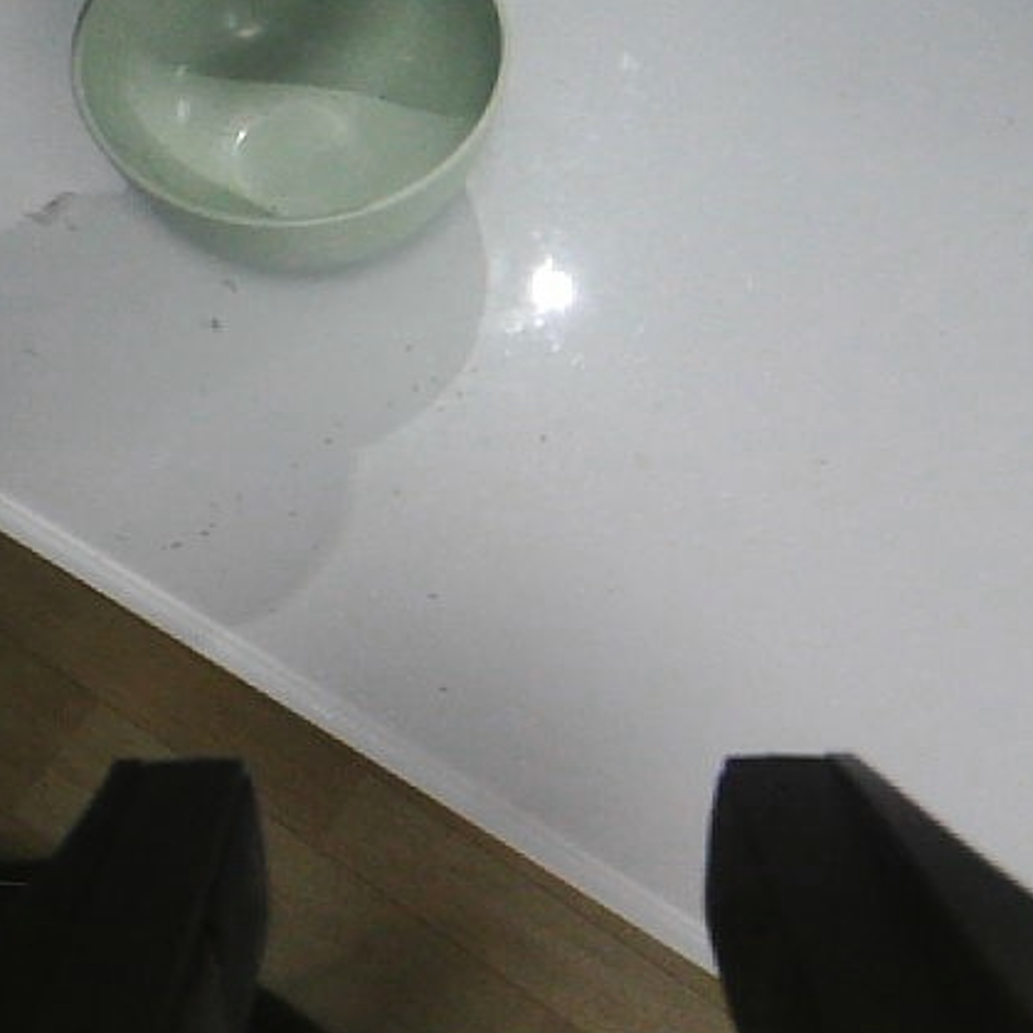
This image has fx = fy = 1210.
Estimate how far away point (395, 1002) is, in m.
1.056
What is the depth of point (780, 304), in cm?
41.1
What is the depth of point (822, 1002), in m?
0.083
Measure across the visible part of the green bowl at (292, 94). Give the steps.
Actual size: about 12.4 cm
Edge pixels: (82, 115), (486, 115)
Size in pixels = 486 - 82 = 404 px
